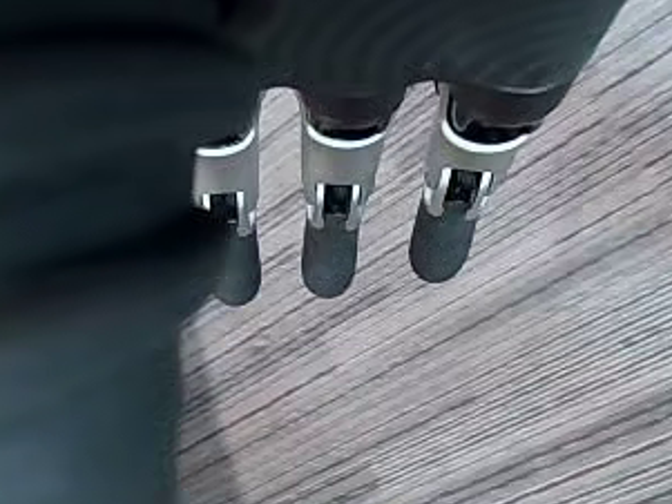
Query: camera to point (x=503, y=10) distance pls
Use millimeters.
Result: It's about 76 mm away.
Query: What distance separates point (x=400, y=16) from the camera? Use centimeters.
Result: Depth: 7.5 cm.
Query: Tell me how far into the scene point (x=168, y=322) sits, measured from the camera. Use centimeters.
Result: The camera is 5.8 cm from point (x=168, y=322).
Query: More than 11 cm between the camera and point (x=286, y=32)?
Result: no
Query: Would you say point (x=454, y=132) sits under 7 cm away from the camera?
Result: no
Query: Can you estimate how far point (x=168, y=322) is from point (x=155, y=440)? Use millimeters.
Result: Best guess: 12 mm.
